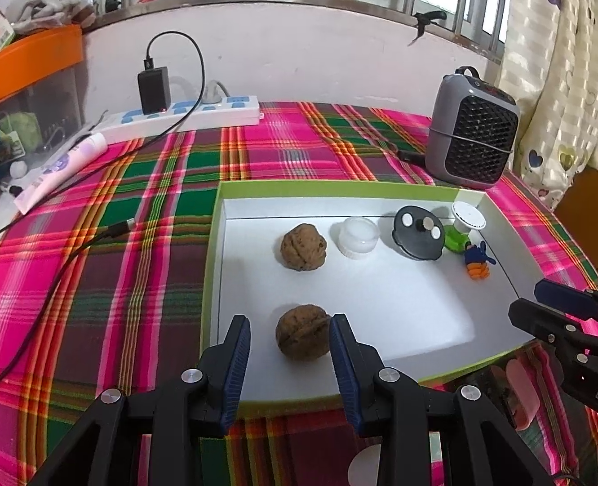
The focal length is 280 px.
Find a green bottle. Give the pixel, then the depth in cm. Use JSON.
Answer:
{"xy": [464, 228], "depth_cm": 19.5}

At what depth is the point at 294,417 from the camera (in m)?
0.115

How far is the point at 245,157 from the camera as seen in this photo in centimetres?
28.4

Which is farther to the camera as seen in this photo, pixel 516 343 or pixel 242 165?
pixel 242 165

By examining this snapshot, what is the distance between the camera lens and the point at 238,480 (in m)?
0.089

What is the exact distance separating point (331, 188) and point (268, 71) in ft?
1.250

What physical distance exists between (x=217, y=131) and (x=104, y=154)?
160 mm

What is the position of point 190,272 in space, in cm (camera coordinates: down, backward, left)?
(1.9, -17.1, 7.1)

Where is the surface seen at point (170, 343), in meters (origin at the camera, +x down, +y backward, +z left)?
(0.056, -0.135, 0.071)

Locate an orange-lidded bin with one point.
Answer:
[15, 68]

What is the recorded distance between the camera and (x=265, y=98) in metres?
0.485

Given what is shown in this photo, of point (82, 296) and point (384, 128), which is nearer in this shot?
point (82, 296)

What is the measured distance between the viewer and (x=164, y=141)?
312 millimetres

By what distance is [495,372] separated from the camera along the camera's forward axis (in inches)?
4.61

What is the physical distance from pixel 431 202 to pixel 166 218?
0.744ft

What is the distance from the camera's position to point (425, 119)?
0.495 m

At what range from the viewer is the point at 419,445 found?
4.7 centimetres

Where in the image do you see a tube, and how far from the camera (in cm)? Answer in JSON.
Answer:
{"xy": [60, 169], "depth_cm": 22.7}

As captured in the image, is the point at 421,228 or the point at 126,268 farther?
the point at 421,228

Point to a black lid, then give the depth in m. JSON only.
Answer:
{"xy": [418, 234], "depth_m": 0.191}

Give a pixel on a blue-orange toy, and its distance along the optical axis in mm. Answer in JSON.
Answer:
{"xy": [478, 259], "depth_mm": 187}

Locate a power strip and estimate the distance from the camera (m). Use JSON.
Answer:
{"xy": [211, 119], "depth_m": 0.335}

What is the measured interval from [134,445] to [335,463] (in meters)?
0.093
